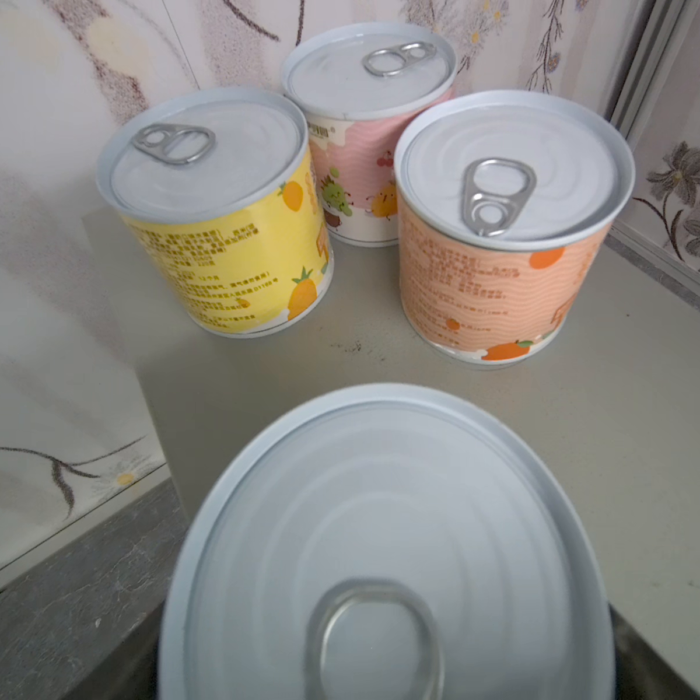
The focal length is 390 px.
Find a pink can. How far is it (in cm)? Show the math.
Position in the image: (514, 166)
Opposite edges: (394, 167), (588, 268)
Size in the image = √((588 − 394)² + (268 − 167)²) = 219 px
Actual size ≈ 6.9 cm
Depth = focal length × actual size ÷ size in the image = 390 × 6.9 ÷ 219 = 12.3 cm
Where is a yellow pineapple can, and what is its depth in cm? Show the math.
Position in the image: (203, 168)
Opposite edges: (133, 232), (316, 197)
Size in the image = √((316 − 133)² + (232 − 197)²) = 186 px
Actual size ≈ 6.4 cm
Depth = focal length × actual size ÷ size in the image = 390 × 6.4 ÷ 186 = 13.4 cm
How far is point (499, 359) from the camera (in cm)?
15.7
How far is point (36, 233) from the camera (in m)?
0.298
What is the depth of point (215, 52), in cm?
29.4
